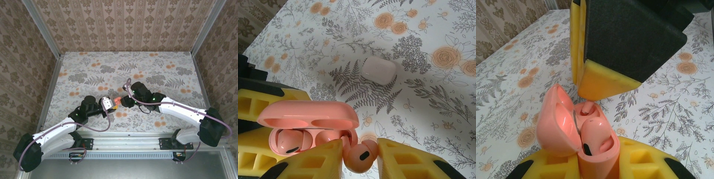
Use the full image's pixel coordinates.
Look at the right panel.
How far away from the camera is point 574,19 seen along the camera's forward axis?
0.105 meters

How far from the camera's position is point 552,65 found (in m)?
0.421

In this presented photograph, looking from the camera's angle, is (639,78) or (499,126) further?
(499,126)

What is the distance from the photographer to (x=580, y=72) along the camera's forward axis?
0.087 metres

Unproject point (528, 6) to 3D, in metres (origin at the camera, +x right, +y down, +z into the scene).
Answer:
(-0.321, -0.393, 0.679)

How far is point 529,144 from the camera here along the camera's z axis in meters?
0.268

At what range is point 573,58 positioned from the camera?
0.392 ft

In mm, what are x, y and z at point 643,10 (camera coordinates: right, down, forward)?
(21, -35, 64)

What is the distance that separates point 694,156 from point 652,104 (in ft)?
0.334

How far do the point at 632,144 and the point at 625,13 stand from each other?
0.063m

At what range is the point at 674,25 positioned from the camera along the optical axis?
77mm

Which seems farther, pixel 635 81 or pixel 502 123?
pixel 502 123

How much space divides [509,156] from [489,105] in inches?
6.65

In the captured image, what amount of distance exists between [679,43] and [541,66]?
0.412 meters

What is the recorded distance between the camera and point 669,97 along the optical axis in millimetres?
275

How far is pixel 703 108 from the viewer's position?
24.7cm

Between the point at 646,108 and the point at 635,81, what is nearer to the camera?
the point at 635,81
